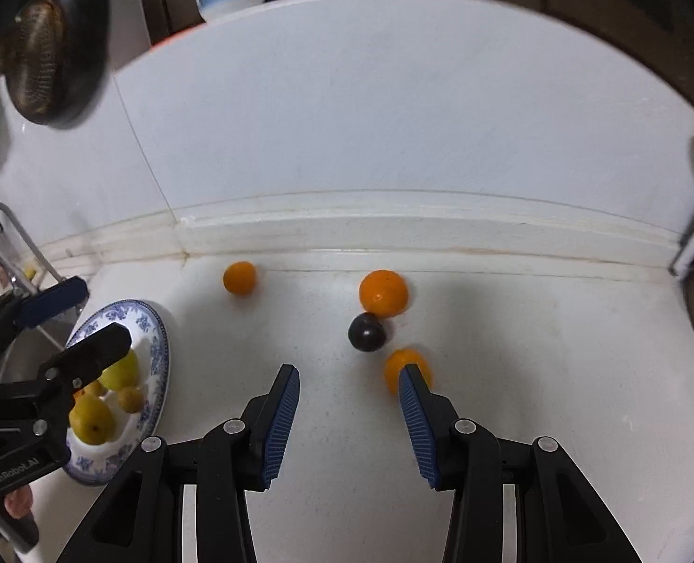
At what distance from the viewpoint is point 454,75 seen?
0.169 m

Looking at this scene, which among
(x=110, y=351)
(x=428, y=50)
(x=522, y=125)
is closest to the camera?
(x=110, y=351)

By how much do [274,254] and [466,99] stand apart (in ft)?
0.799

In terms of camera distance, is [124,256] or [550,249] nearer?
[550,249]

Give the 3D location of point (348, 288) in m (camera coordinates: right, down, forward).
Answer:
(0.002, 0.007, 0.271)

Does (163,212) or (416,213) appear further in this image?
(163,212)

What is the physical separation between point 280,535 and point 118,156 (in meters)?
0.393

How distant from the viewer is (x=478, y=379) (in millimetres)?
200

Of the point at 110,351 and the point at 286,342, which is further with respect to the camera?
the point at 286,342

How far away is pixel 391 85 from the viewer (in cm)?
18.4

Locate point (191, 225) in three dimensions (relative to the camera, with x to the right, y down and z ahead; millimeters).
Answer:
(-179, -66, 297)

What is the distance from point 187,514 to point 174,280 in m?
0.257

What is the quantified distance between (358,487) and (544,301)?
0.235 m

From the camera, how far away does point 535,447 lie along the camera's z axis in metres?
0.060

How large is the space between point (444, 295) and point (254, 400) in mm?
206

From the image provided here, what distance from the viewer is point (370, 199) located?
26.9 centimetres

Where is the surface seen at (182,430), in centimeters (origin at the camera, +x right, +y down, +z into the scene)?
(-13.7, 12.2, 18.9)

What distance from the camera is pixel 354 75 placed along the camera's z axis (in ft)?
0.592

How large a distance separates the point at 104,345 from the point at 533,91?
1.068ft

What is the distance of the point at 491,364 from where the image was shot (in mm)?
206

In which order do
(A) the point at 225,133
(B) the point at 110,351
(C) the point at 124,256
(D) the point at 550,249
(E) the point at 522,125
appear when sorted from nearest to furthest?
1. (B) the point at 110,351
2. (E) the point at 522,125
3. (A) the point at 225,133
4. (D) the point at 550,249
5. (C) the point at 124,256

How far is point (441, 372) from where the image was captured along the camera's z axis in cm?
20.8

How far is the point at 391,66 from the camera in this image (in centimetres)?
17.1
